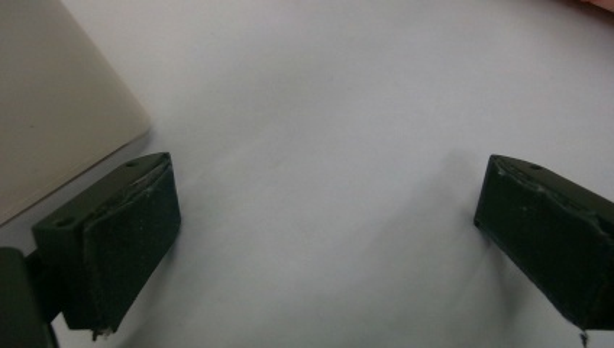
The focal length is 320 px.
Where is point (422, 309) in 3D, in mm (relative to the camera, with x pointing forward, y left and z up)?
(91, -33, -39)

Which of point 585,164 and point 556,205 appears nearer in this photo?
point 556,205

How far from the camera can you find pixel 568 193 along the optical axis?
0.208ft

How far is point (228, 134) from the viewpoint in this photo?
10.9cm

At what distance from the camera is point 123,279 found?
64 millimetres

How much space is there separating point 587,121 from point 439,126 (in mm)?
58

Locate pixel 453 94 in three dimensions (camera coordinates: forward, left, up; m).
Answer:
(0.120, -0.056, 0.030)

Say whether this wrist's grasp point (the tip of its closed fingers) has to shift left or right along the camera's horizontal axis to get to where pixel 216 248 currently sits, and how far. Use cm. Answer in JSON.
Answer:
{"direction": "left", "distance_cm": 3.7}

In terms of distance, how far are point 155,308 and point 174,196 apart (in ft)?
0.103

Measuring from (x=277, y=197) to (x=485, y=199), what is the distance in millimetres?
60

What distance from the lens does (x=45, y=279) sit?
0.174 ft

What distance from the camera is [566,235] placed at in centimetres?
6.1

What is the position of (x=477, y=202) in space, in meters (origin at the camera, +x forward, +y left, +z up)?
(0.101, -0.055, -0.009)

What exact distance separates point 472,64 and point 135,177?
5.03 inches

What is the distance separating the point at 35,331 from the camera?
4.8 centimetres

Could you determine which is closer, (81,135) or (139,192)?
(139,192)

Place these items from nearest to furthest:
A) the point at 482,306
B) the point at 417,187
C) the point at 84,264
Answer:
the point at 84,264, the point at 482,306, the point at 417,187

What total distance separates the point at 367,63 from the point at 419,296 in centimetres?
8.7

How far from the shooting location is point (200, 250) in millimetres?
88

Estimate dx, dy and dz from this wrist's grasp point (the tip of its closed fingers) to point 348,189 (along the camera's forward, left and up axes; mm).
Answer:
(-10, -4, 3)

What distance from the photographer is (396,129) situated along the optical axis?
4.44 inches

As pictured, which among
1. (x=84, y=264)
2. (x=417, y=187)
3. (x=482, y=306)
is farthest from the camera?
(x=417, y=187)

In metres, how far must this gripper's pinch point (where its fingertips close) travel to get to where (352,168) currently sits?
0.013

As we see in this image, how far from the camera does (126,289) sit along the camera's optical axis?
2.54 inches

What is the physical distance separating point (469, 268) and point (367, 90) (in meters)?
0.070

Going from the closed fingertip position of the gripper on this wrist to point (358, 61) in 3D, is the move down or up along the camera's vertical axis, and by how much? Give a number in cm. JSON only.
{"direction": "up", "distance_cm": 5.2}
